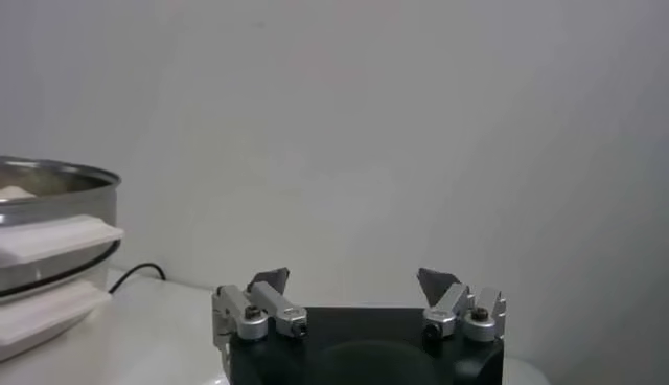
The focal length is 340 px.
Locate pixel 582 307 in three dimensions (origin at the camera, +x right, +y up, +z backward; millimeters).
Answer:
(354, -163, -491)

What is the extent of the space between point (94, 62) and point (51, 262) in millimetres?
502

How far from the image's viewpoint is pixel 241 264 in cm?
60.3

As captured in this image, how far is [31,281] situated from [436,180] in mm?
467

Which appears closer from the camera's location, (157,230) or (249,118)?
(249,118)

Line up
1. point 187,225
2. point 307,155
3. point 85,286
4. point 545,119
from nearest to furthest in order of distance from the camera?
1. point 85,286
2. point 545,119
3. point 307,155
4. point 187,225

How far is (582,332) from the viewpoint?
49.5 centimetres

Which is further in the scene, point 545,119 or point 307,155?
point 307,155

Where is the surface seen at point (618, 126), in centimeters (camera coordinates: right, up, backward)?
(37.4, 9.0, -45.2)

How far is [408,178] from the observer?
52.3 centimetres

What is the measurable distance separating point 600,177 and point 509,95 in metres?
0.166

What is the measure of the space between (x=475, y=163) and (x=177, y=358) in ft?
1.584

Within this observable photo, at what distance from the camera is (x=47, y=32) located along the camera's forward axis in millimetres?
633

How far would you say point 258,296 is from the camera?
0.549 feet

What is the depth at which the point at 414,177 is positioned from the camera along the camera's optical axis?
521 millimetres

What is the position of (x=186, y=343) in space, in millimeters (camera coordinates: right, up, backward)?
(-209, -205, -467)

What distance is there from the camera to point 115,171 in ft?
2.085

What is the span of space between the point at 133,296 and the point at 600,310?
0.721 m

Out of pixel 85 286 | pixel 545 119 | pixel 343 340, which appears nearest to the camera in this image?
pixel 343 340

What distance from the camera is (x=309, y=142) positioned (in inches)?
21.75

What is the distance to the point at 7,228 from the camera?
24.1 centimetres

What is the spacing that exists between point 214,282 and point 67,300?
0.351m

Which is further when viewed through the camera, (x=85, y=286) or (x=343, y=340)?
(x=85, y=286)
